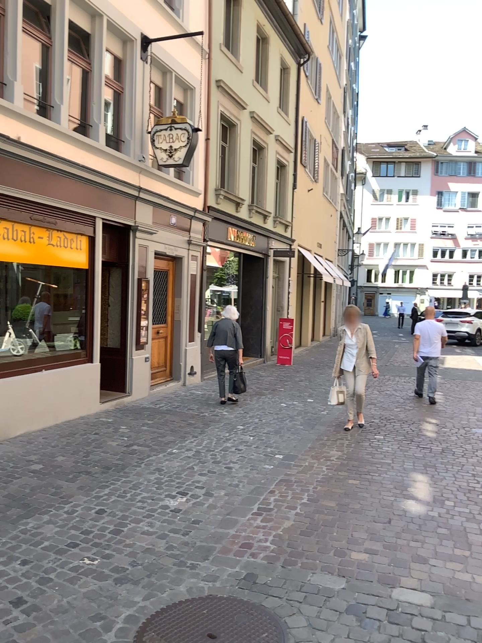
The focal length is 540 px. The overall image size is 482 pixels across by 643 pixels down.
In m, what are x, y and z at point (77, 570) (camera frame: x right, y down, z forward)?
(-0.95, 1.45, 3.10)

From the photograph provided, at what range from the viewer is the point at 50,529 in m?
3.60

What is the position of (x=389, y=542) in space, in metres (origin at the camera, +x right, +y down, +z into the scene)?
(0.98, 1.48, 3.56)

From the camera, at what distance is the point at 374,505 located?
423cm

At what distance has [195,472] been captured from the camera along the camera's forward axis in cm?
492

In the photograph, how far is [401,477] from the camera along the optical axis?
491 centimetres

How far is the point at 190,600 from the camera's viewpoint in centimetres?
286

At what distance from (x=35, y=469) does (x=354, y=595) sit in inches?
119

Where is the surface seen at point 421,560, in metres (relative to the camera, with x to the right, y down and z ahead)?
(1.12, 1.49, 3.33)

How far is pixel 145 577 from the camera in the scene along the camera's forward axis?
3061 millimetres

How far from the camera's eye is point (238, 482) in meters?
4.70

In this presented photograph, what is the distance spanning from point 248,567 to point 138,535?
83 centimetres

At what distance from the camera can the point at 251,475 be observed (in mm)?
4902

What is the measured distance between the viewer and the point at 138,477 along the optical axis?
185 inches
